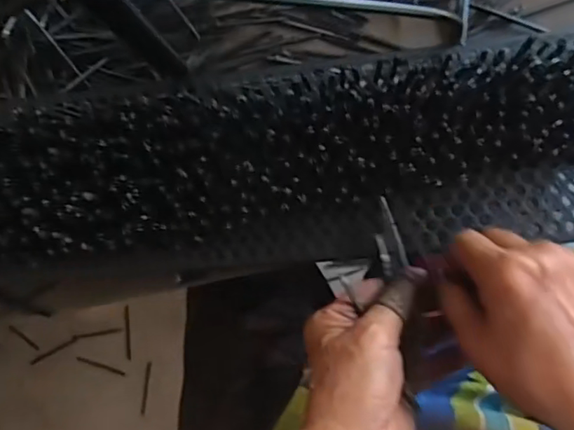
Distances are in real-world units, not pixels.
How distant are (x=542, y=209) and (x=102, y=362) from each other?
2.971ft

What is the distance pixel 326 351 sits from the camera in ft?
1.055

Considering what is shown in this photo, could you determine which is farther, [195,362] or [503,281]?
[195,362]

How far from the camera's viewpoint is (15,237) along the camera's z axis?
37.1 cm

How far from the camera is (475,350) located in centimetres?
30.6

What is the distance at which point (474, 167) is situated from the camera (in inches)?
15.09

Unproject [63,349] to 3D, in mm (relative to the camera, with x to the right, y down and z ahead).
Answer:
(-439, 260, 1059)

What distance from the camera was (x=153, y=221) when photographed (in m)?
0.361

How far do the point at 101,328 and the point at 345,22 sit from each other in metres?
0.805

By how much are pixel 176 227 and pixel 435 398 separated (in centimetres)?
23.1

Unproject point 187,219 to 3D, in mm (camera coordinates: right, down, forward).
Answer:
(-67, 3, 360)

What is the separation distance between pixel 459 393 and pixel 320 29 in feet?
1.041

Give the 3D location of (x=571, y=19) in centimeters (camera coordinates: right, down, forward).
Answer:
(23.5, -16.4, 45.7)

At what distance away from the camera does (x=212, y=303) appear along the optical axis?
0.509 metres

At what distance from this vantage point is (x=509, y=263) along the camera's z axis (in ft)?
0.958

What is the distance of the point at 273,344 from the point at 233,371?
0.138 ft

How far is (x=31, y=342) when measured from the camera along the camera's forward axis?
1048mm

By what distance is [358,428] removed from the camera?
0.293 meters

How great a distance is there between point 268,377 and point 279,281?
0.280ft
